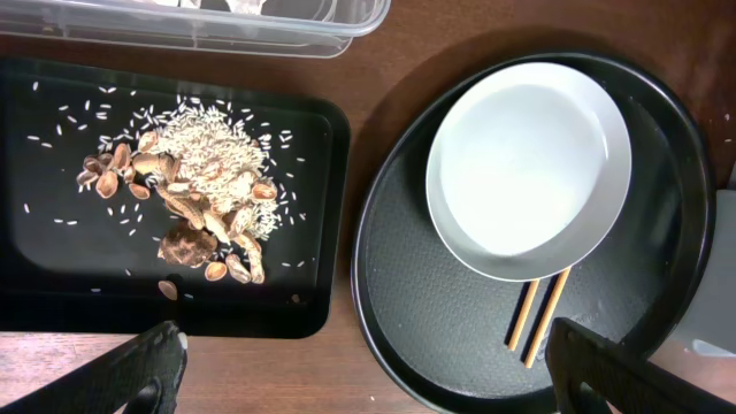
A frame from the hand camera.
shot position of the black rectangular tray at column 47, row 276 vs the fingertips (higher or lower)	Higher
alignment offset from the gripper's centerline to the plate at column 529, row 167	Right by 15 cm and down by 4 cm
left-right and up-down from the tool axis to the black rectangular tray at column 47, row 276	Left by 26 cm and down by 11 cm
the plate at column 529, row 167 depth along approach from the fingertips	25 cm
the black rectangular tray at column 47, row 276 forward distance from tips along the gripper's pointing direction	17 cm
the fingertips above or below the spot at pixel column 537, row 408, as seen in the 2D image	Above
